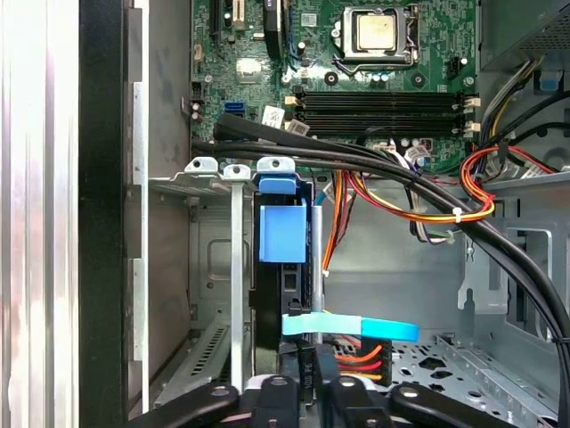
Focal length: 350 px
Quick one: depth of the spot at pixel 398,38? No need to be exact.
About 30 cm
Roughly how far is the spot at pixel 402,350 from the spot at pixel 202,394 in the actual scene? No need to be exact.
About 24 cm
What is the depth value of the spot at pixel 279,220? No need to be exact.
About 16 cm
